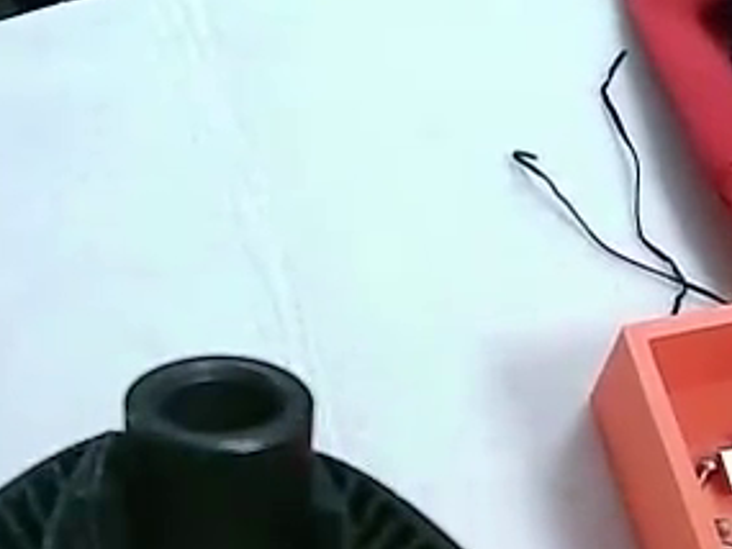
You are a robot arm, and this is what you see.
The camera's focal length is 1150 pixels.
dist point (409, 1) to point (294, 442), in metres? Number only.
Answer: 0.311
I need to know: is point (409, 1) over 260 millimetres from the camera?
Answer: yes
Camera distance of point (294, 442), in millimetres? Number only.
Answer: 126
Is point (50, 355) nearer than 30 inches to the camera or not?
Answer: yes
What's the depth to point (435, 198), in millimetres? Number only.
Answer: 378
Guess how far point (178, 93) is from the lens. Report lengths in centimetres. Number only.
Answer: 39.9
